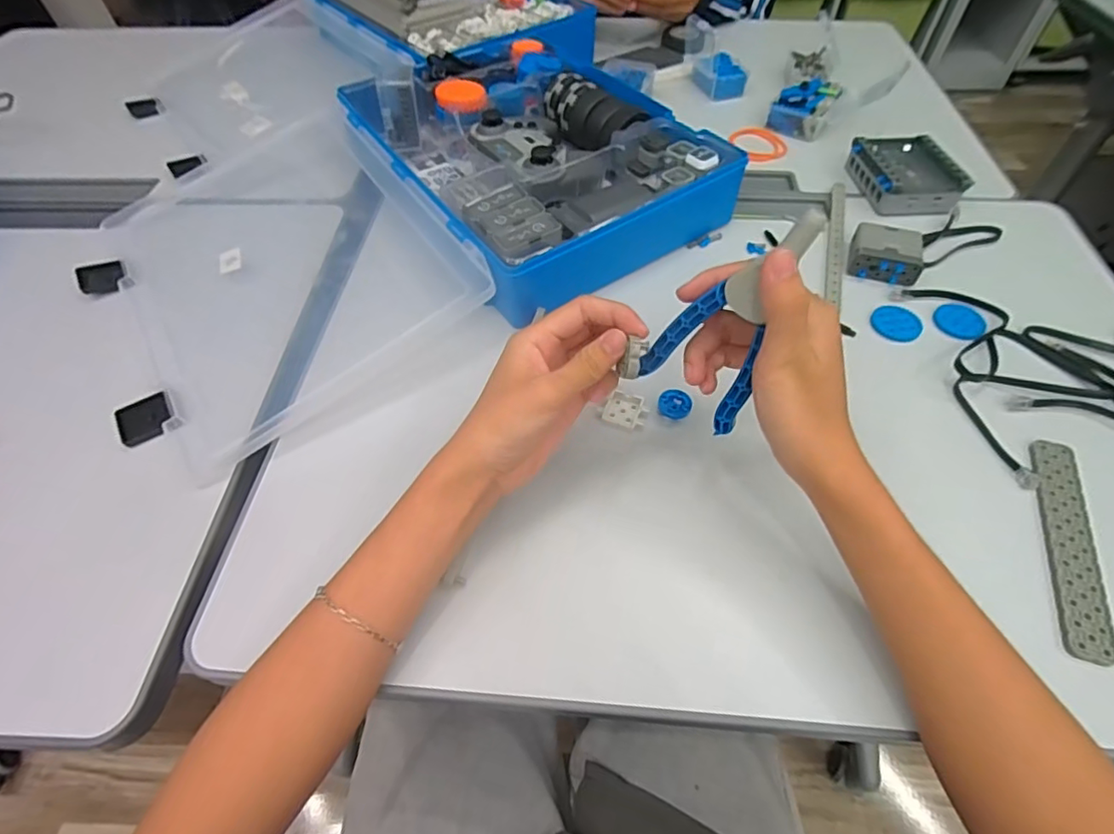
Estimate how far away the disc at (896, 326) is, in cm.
46.2
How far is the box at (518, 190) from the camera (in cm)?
55.8
